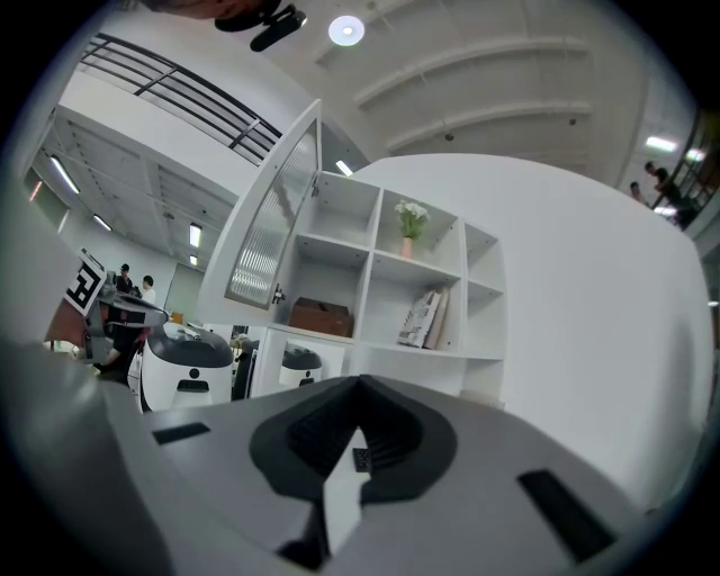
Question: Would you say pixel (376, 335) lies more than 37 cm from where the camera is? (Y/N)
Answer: Y

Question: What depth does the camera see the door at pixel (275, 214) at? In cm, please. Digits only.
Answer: 35.8

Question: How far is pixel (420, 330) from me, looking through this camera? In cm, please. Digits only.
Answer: 64.7

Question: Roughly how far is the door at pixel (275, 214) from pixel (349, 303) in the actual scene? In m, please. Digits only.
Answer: 0.490

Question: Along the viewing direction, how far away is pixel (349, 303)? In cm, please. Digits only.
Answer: 75.8

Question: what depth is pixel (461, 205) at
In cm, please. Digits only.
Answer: 112.8

